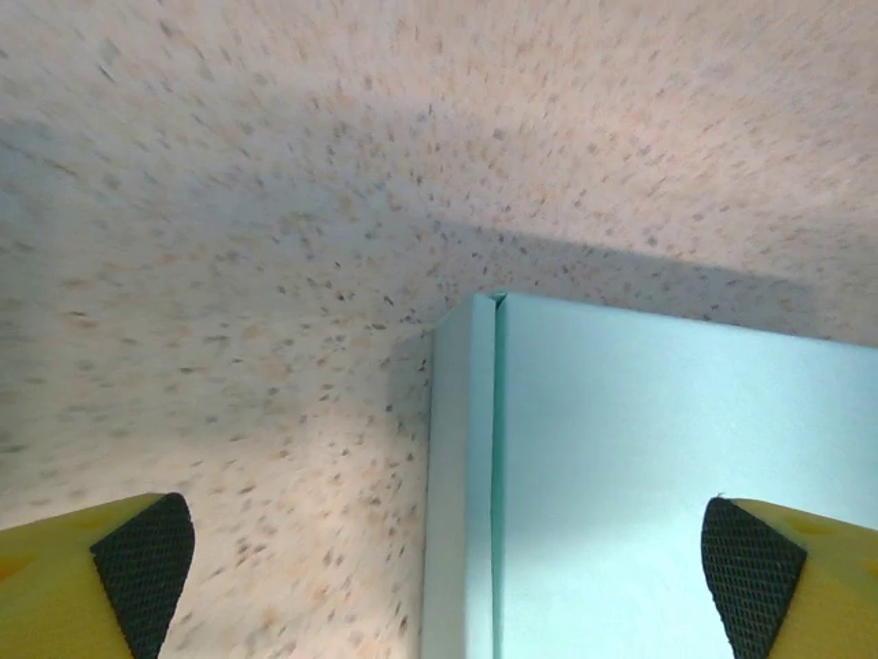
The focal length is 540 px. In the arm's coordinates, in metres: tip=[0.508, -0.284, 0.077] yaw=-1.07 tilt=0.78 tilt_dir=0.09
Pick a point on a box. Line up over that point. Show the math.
Box: pixel (659, 467)
Spot straight below the gripper: (364, 497)
Offset right in the image: about 0.067 m
Offset up in the image: about 0.009 m
Image right, in the arm's axes = (cos(yaw), sin(yaw)) = (cos(-1.07), sin(-1.07)) = (0.480, -0.877)
Image up, in the arm's axes = (-sin(yaw), cos(yaw)) = (0.877, 0.480)
Move = offset right * image right + offset up * image up = 0.067 * (0.480, -0.877) + 0.009 * (0.877, 0.480) = (0.040, -0.054) m
Goal = tip + move = (0.508, -0.284) + (0.040, -0.054) = (0.548, -0.338) m
Length of the move = sqrt(0.040^2 + (-0.054)^2) = 0.067 m
Lined up before the move (within 0.02 m)? 0.067 >= 0.02, so no
